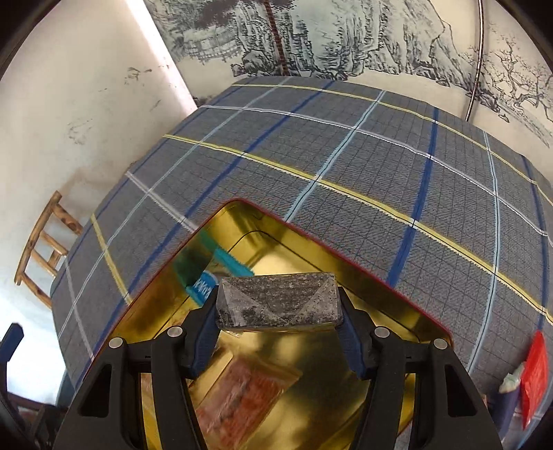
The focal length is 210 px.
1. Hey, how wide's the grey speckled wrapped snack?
2.8 cm
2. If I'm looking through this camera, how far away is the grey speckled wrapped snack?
9.7 cm
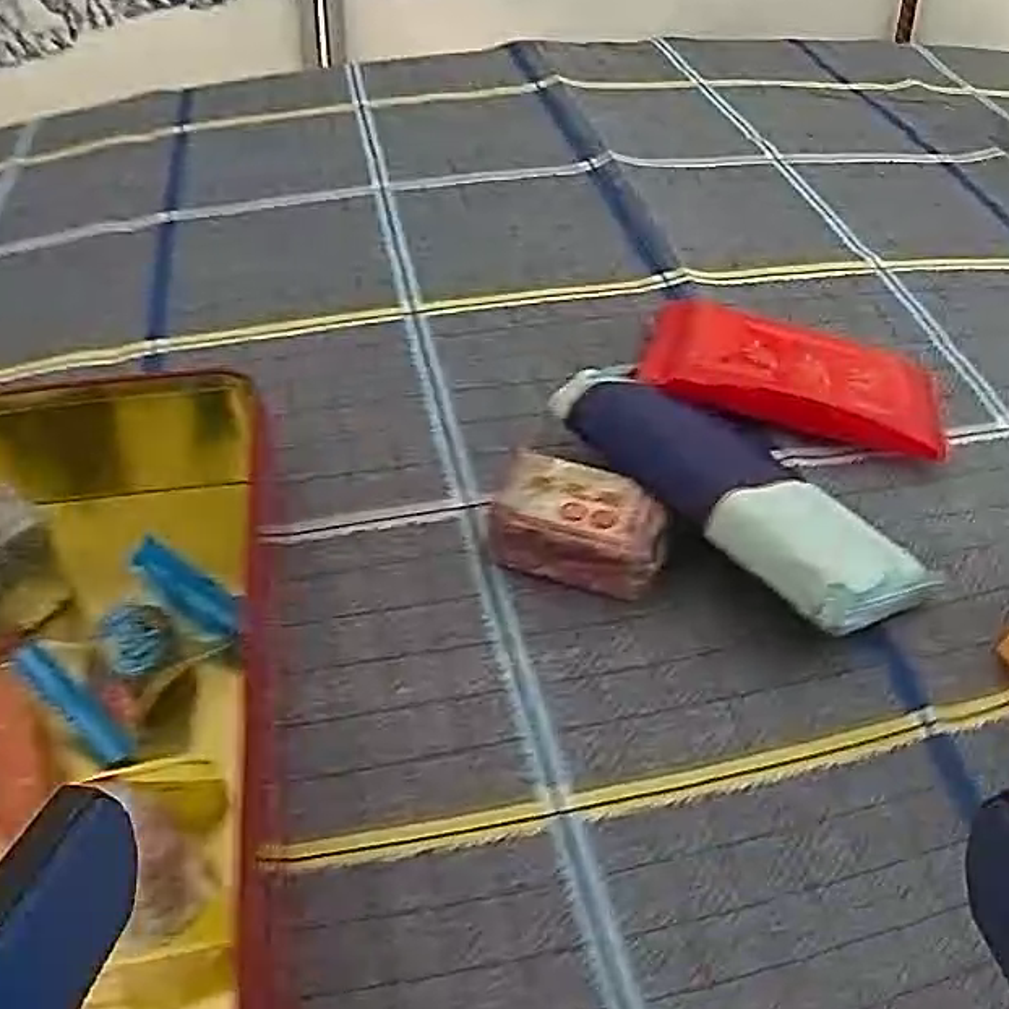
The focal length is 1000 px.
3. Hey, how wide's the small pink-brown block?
3.5 cm
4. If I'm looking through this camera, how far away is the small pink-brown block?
27.6 cm
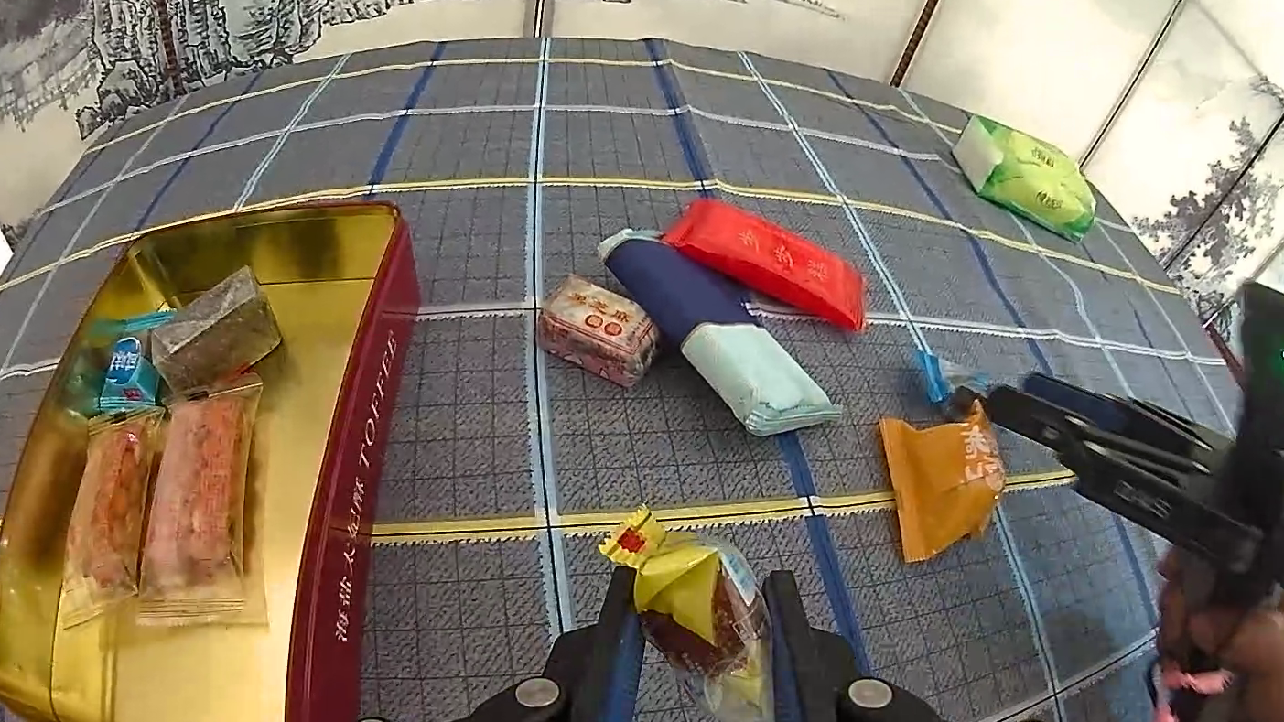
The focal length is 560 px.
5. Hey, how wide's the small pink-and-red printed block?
3.5 cm
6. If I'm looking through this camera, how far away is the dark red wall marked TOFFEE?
15.2 cm
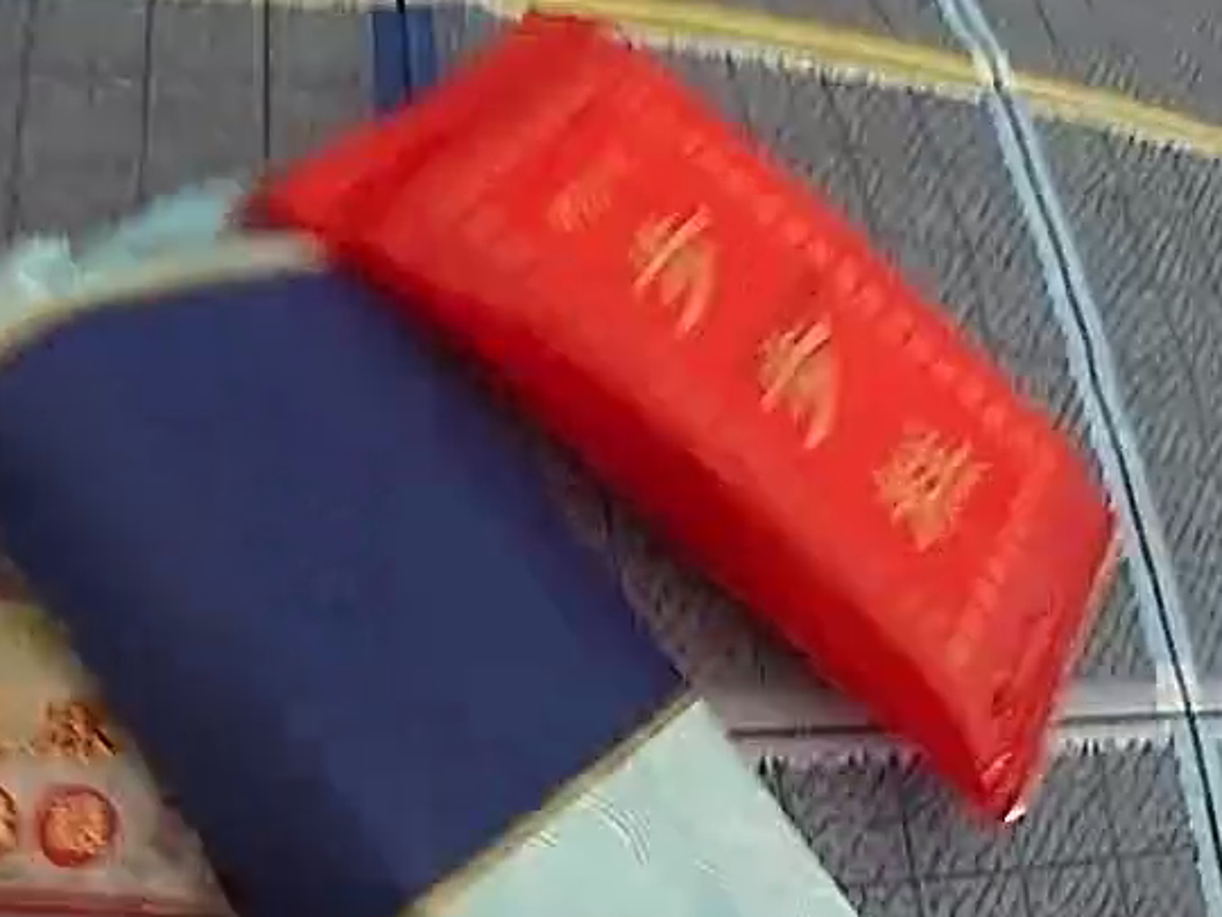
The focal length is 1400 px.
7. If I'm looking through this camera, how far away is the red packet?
15.2 cm
